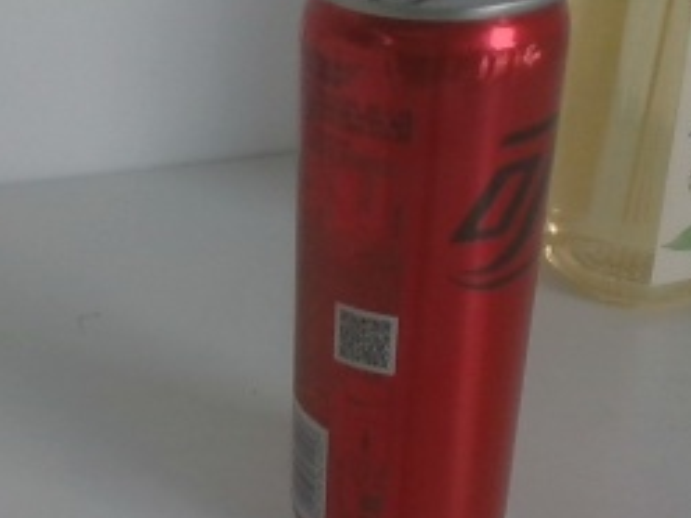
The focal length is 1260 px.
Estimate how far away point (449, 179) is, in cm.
26.2
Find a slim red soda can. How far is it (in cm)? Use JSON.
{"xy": [433, 29], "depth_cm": 24.6}
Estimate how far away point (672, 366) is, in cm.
42.4
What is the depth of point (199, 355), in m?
0.436
